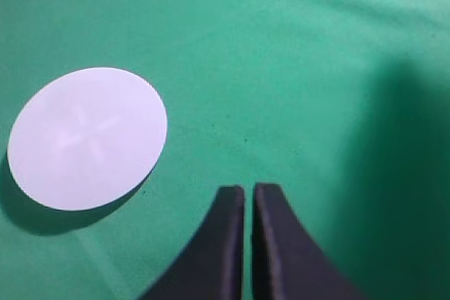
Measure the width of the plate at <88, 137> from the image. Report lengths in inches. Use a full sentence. The width across the plate at <88, 137> works out to 4.7 inches.
